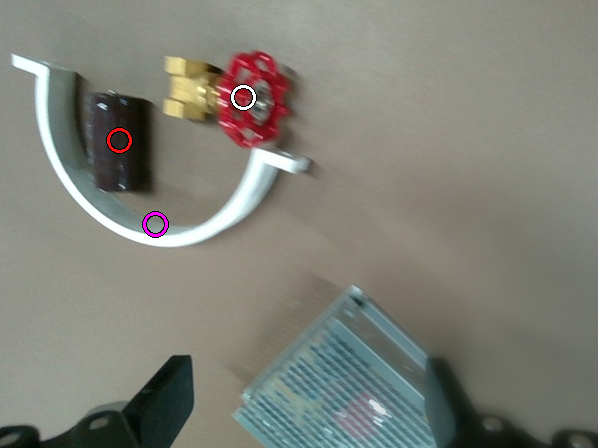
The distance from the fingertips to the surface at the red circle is 19.5 centimetres.
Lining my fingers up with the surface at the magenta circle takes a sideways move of 11.7 centimetres left.
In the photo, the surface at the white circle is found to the left of the gripper.
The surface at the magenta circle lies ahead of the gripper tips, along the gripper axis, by 12.6 centimetres.
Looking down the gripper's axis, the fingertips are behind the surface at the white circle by 5.3 centimetres.
